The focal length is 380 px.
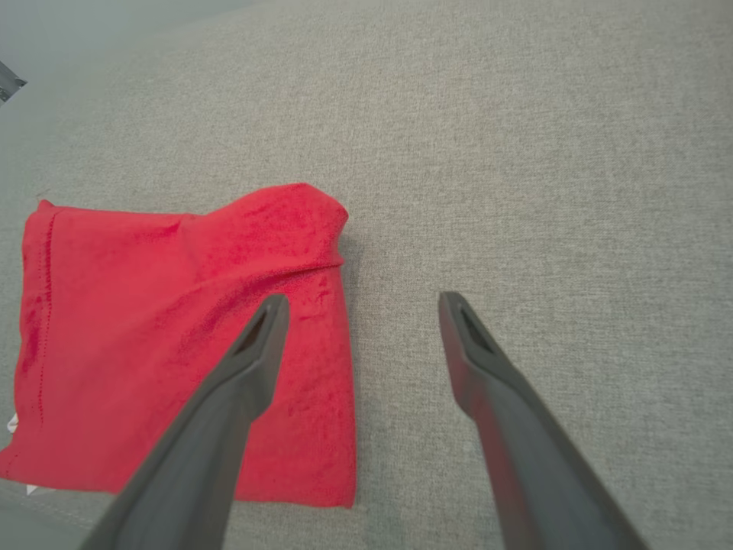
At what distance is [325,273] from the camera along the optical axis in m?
0.180

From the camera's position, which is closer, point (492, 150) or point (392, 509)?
point (392, 509)

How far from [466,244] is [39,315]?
9.92 inches

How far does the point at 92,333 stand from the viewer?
20.0 centimetres

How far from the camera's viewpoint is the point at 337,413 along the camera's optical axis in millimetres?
169

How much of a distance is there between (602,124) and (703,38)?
9.1 centimetres

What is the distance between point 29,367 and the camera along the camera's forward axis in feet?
0.688

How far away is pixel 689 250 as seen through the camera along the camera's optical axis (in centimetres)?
17.4

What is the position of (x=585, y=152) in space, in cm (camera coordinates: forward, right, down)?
(20.3, 11.6, -6.5)

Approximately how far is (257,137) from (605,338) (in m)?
0.245

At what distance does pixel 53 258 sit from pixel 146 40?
1.076 feet

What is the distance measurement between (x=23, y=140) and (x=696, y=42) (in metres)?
0.586

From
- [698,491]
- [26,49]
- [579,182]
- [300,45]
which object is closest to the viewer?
[698,491]

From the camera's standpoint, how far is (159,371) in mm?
181

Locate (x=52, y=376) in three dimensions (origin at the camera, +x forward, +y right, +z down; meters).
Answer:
(0.204, -0.181, 0.058)

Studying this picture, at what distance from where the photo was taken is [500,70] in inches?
9.50

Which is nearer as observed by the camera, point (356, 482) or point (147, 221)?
point (356, 482)

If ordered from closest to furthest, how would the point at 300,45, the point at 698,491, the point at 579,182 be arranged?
1. the point at 698,491
2. the point at 579,182
3. the point at 300,45

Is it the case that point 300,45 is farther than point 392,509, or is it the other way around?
point 300,45

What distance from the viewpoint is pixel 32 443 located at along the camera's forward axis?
19.4 cm

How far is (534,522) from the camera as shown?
56 millimetres

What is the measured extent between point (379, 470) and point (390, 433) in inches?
0.69

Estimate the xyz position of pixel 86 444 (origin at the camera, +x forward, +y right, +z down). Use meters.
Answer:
(0.182, -0.143, 0.087)
